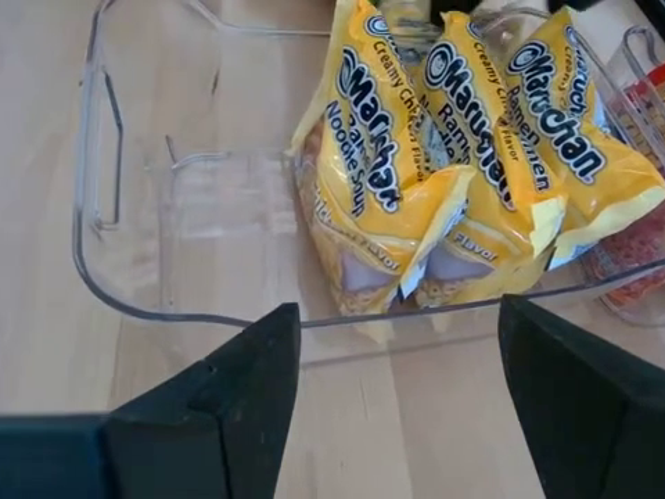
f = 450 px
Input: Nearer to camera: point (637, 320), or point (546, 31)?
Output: I'd say point (546, 31).
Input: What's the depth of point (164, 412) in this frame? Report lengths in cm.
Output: Around 5.8 cm.
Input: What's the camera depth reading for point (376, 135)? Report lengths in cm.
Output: Estimated at 20.7 cm.
